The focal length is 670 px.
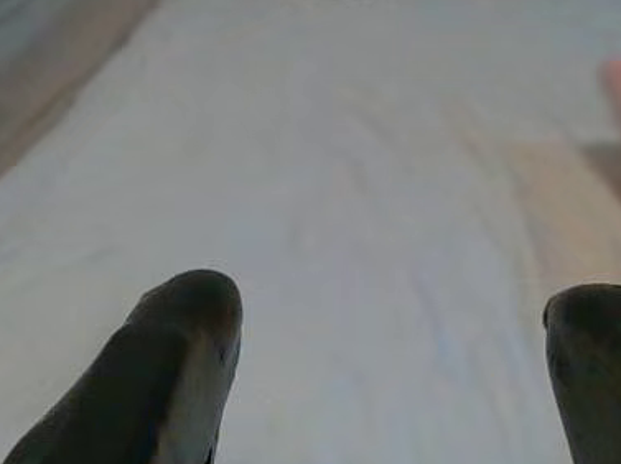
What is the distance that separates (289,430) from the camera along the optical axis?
372 millimetres

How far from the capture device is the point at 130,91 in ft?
2.585

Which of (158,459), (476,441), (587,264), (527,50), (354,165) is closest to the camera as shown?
(158,459)

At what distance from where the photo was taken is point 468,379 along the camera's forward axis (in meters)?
0.393

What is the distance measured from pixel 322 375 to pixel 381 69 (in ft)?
1.614

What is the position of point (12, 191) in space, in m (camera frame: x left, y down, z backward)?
(0.262, -0.035, -0.596)

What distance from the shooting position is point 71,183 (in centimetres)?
60.5

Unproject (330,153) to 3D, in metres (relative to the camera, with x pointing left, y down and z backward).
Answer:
(-0.019, -0.073, -0.630)

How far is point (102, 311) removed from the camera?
18.10 inches

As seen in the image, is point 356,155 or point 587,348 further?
point 356,155

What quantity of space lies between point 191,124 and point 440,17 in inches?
16.75

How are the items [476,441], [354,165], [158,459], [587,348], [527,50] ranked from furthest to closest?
1. [527,50]
2. [354,165]
3. [476,441]
4. [587,348]
5. [158,459]

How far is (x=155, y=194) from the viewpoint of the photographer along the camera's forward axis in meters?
0.584

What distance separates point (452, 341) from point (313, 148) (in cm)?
28.0

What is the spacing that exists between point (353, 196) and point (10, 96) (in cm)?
38.9

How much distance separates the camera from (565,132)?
0.632 metres

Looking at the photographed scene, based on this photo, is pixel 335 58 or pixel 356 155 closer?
pixel 356 155

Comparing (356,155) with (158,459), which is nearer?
(158,459)

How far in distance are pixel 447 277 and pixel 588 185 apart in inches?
6.80

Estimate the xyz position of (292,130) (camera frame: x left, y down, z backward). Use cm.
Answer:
(1.8, -10.1, -67.4)

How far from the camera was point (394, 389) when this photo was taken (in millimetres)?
391

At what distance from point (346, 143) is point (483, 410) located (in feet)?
1.102

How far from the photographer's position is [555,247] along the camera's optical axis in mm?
487
